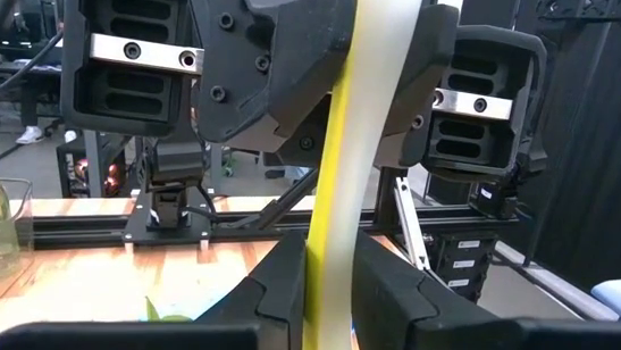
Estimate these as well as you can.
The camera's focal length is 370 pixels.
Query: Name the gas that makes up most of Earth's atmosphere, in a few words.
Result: Nitrogen gas
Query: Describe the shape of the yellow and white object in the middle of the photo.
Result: It is a long, narrow strip with a slight curve.
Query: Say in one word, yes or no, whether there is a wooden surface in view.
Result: Yes
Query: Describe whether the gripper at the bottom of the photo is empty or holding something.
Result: The gripper is holding something between its fingers.
Query: What distance separates the spot located at (x=333, y=148) from the camera (centimetres)?
Result: 8.7
